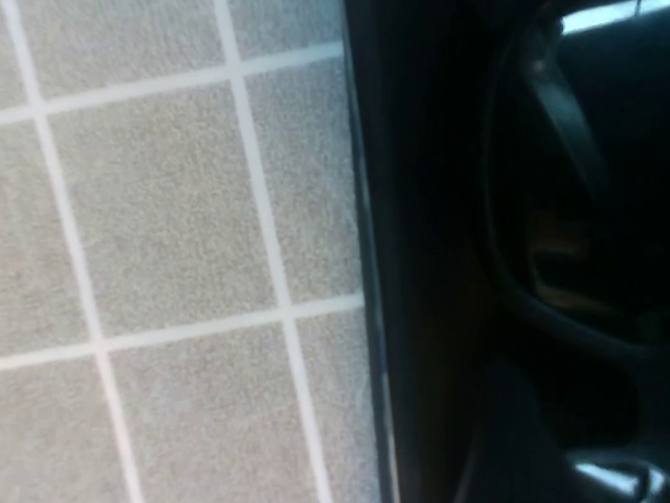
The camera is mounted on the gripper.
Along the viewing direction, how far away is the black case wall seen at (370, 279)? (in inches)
about 5.7 inches

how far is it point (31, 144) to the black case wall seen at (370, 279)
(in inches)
about 2.8 inches

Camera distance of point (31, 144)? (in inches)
about 5.8 inches

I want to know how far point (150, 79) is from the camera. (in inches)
about 5.6 inches

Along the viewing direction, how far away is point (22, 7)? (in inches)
about 5.6 inches

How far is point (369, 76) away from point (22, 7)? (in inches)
about 2.7 inches

